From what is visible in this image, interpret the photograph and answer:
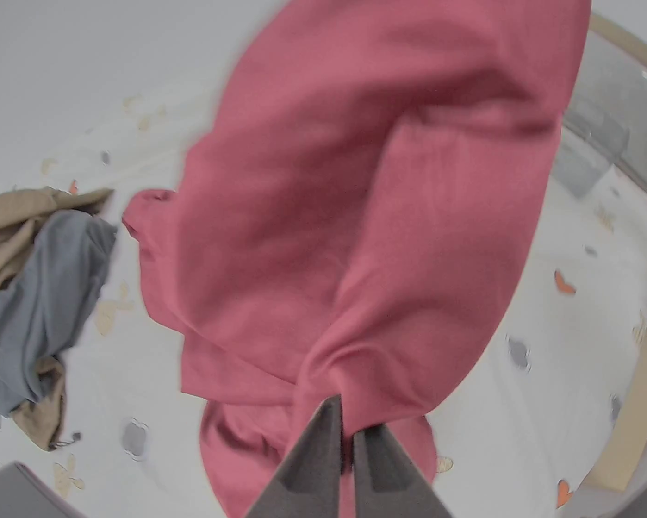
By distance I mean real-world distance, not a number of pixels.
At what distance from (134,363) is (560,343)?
520 millimetres

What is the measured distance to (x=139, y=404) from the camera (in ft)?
0.680

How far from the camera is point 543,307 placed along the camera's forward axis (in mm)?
227

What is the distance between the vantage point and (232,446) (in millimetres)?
166

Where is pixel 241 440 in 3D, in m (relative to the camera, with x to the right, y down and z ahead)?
(-0.074, 0.155, 0.170)

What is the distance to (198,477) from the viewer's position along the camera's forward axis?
16.6 centimetres

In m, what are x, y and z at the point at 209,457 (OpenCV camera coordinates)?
(-0.110, 0.181, 0.170)

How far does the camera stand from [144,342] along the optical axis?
0.814ft

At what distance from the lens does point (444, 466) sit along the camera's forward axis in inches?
6.17

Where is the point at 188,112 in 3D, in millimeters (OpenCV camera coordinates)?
(-311, -335, 467)

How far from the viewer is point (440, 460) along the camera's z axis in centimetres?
16.1

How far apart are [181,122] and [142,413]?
1.836ft

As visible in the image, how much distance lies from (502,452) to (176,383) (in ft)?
1.140

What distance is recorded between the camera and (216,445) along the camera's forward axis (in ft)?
0.565

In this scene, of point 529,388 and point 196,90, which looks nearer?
point 529,388

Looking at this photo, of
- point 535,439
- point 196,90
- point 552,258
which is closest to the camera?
point 535,439

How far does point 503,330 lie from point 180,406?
0.364 metres

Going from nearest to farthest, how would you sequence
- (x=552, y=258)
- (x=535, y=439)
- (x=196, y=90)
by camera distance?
(x=535, y=439)
(x=552, y=258)
(x=196, y=90)

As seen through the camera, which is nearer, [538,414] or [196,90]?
[538,414]

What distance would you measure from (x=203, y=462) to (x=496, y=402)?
0.296m

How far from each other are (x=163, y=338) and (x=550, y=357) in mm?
461

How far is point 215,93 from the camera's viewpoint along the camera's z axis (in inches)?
18.37

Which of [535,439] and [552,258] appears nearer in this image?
[535,439]
